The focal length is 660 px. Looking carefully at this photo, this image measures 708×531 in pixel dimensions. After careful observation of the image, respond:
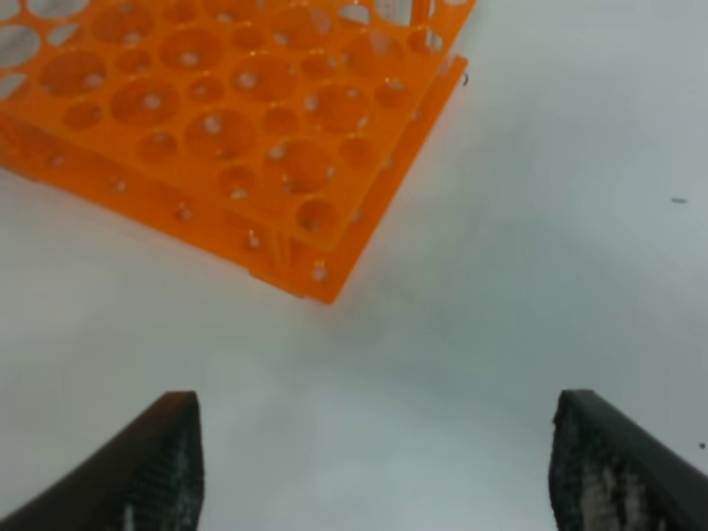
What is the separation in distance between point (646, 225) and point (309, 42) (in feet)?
0.62

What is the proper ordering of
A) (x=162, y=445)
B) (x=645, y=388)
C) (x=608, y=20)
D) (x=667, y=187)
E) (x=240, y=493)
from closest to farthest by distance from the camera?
(x=162, y=445), (x=240, y=493), (x=645, y=388), (x=667, y=187), (x=608, y=20)

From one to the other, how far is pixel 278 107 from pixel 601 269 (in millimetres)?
170

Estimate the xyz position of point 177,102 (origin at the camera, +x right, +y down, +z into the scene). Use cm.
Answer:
(-7.7, -7.4, 29.6)

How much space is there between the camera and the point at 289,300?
11.88 inches

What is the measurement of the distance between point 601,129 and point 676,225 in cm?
6.8

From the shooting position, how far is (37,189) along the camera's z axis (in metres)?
0.32

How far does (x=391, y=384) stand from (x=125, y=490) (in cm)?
20.4

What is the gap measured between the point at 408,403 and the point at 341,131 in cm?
12.3

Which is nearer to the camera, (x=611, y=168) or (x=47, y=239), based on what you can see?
(x=47, y=239)

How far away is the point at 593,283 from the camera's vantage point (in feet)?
1.04

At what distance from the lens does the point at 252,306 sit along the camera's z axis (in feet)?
0.98

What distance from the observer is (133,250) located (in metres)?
0.31

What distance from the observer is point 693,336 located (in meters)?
0.30

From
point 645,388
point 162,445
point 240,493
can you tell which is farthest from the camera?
point 645,388

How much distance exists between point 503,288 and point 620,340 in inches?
2.18

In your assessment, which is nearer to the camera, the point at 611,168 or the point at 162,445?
the point at 162,445

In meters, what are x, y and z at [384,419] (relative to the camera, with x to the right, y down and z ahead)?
(0.013, 0.062, 0.275)

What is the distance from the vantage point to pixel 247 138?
0.29 m

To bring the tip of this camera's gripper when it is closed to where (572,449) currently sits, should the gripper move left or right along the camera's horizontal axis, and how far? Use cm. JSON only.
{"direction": "right", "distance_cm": 3.1}

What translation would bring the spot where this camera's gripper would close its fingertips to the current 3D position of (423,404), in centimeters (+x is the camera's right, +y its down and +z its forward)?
(2.5, 2.6, 16.0)

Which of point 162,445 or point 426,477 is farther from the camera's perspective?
point 426,477

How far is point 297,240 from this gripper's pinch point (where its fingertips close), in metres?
0.16

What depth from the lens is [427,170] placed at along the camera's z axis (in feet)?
1.14

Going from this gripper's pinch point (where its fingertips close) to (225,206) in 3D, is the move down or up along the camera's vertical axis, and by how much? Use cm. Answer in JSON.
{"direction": "up", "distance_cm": 5.6}

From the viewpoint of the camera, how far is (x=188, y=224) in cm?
30.5

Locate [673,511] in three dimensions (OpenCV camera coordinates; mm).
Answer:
(38, 29, 80)
